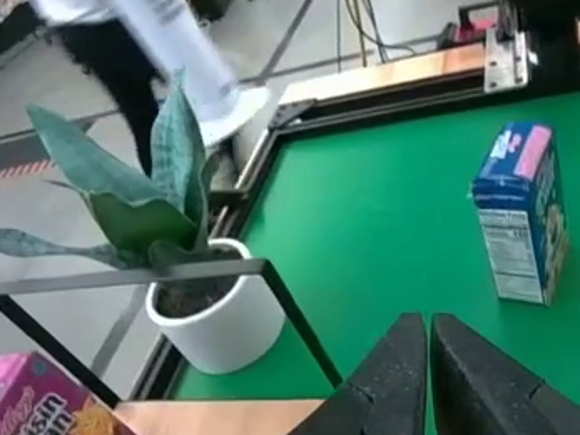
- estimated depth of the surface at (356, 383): 0.072 meters
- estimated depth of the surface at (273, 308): 0.483 meters
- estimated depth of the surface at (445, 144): 0.606 meters
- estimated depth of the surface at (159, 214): 0.383 meters
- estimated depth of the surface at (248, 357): 0.471 meters
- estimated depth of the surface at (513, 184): 0.333 meters
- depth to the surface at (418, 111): 0.667 meters
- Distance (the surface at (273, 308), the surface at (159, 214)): 0.148 meters
